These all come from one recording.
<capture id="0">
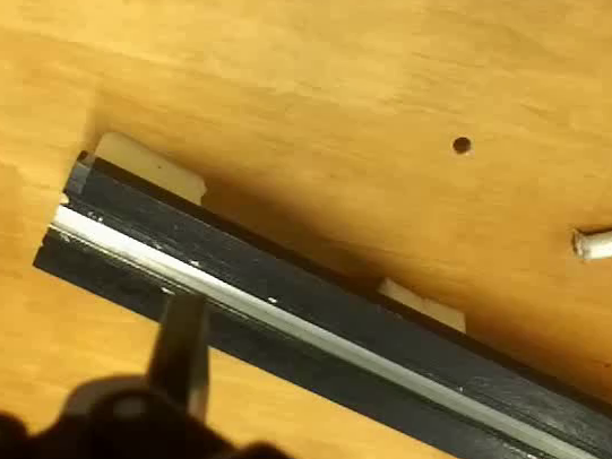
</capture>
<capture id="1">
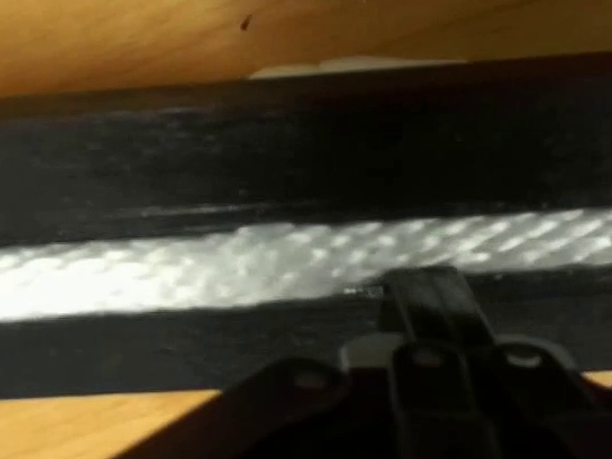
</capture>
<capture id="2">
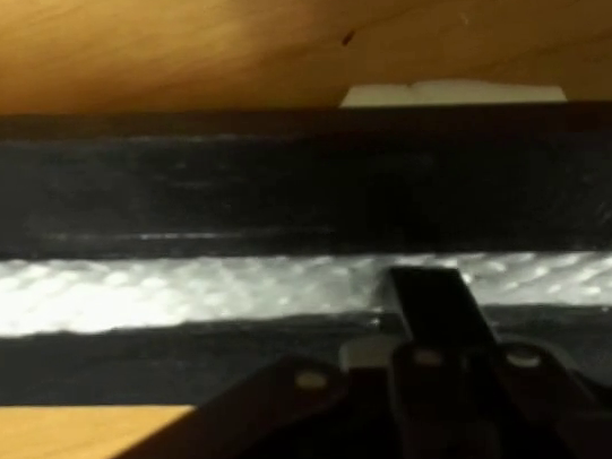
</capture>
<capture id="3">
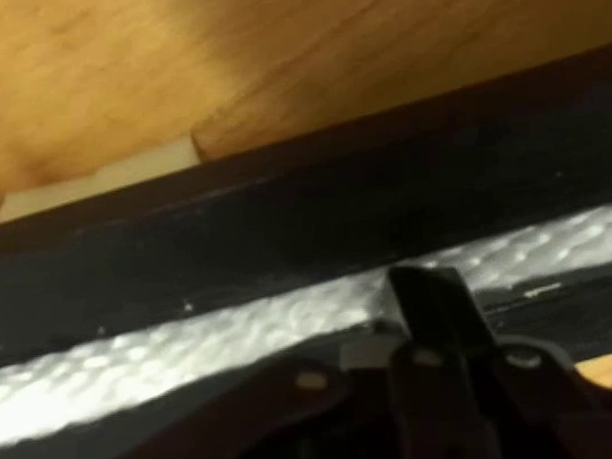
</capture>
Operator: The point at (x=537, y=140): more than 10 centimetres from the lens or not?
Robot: yep
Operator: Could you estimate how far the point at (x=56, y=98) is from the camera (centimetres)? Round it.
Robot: approx. 20 centimetres
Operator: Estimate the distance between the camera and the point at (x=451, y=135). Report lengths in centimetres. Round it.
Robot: approx. 15 centimetres
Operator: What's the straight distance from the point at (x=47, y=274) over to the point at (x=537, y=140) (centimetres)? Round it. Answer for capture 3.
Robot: approx. 10 centimetres
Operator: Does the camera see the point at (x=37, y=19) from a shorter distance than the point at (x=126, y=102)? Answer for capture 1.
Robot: nope
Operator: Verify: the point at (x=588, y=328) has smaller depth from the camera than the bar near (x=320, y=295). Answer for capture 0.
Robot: nope
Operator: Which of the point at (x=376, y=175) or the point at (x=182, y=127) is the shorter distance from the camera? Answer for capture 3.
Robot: the point at (x=376, y=175)
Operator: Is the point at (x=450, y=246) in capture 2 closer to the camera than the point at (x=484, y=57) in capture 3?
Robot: yep
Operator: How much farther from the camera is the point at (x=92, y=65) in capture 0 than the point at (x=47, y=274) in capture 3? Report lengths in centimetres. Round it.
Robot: 25 centimetres
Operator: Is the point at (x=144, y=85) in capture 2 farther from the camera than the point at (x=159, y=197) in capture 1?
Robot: yep
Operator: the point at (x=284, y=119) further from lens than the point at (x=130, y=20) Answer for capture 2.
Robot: nope
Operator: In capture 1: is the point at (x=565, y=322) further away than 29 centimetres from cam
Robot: nope
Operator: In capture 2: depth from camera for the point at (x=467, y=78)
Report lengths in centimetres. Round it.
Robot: approx. 21 centimetres
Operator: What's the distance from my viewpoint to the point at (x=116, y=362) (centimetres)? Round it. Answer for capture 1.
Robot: approx. 18 centimetres
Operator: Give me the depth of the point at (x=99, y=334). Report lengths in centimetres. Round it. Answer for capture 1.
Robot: approx. 18 centimetres
